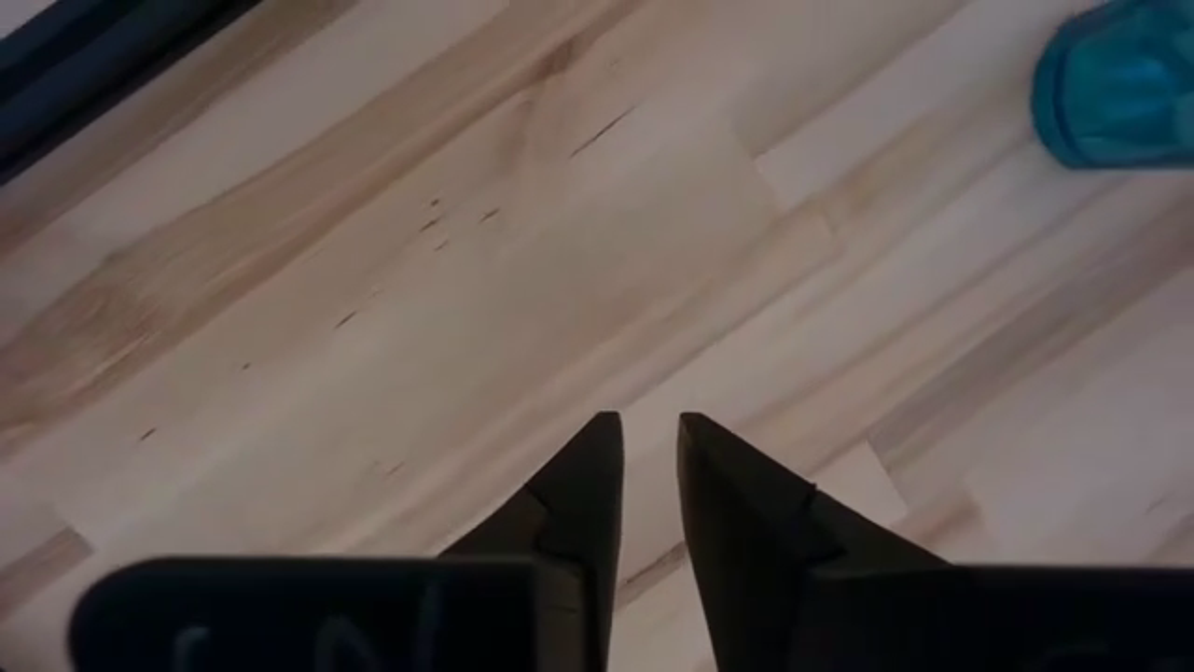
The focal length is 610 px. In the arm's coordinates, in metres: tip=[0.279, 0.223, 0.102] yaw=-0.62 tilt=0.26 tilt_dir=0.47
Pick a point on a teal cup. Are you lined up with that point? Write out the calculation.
Teal cup: at (1120, 84)
Going straight down, the gripper lands at: (591, 358)
Offset right in the picture ≈ 0.182 m
Offset up in the picture ≈ 0.094 m
Picture right, in the arm's axes = (cos(yaw), sin(yaw)) = (cos(-0.62), sin(-0.62)) = (0.814, -0.581)
Picture up, in the arm's axes = (-sin(yaw), cos(yaw)) = (0.581, 0.814)
Move = offset right × picture right + offset up × picture up = 0.182 × (0.814, -0.581) + 0.094 × (0.581, 0.814) = (0.203, -0.029) m
New position = tip + move = (0.279, 0.223) + (0.203, -0.029) = (0.482, 0.194) m
Length of the move = √(0.203² + (-0.029)²) = 0.205 m
Lined up (within 0.02 m)? 0.205 ≥ 0.02, so no
